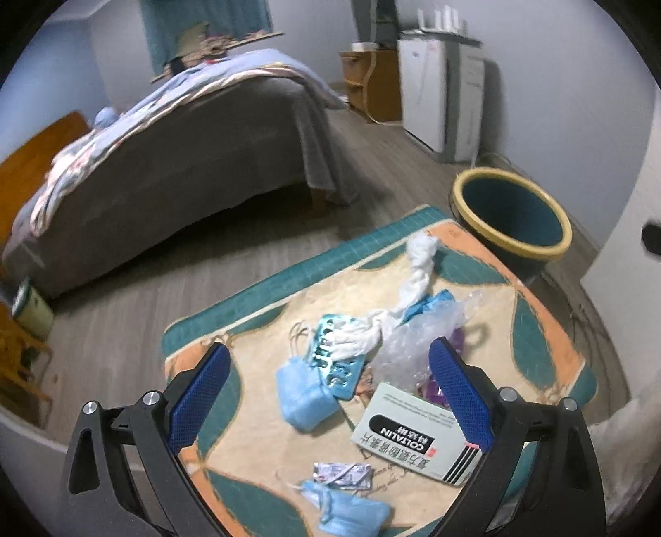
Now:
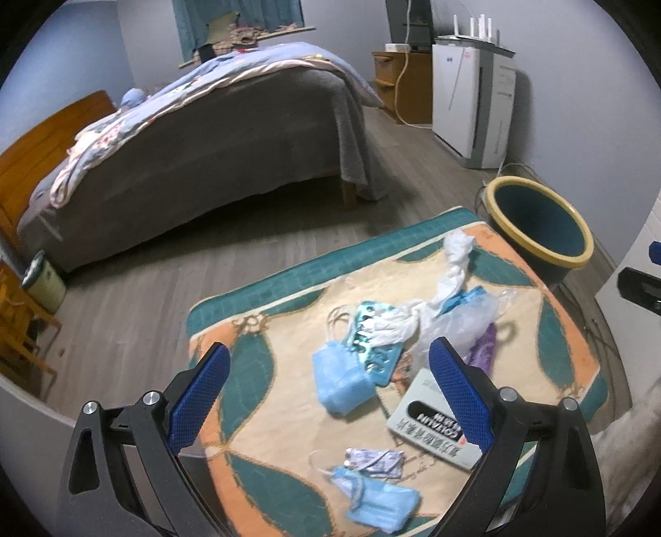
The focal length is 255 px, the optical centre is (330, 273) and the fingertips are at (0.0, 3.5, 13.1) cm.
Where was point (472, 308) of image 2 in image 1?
[433, 316]
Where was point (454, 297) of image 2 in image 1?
[416, 304]
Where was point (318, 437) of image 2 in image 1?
[287, 452]
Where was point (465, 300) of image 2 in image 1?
[428, 307]
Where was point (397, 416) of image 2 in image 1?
[360, 430]
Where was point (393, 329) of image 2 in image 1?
[353, 342]
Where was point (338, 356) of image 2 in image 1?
[300, 373]
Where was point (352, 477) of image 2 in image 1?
[319, 490]
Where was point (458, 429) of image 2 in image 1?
[424, 442]
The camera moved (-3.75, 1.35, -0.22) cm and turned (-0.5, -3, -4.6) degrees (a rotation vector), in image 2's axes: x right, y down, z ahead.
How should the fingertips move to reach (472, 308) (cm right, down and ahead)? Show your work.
In image 1: (433, 316)
Lens distortion: too large to triangulate
Depth ≈ 23.3 cm
Right of the camera ≈ 14.7 cm
Down from the camera ≈ 3.7 cm
From the fingertips = (right, down, depth) - fingertips = (14.7, 3.7, 23.3) - (0.0, 3.5, 13.1) = (14.7, 0.2, 10.2) cm
Between the fingers? no
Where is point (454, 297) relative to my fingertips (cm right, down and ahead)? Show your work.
In image 1: (416, 304)
Lens distortion: too large to triangulate
Depth ≈ 28.8 cm
Right of the camera ≈ 15.3 cm
Down from the camera ≈ 3.0 cm
From the fingertips = (right, down, depth) - fingertips = (15.3, 3.0, 28.8) - (0.0, 3.5, 13.1) = (15.3, -0.5, 15.7) cm
Between the fingers? no
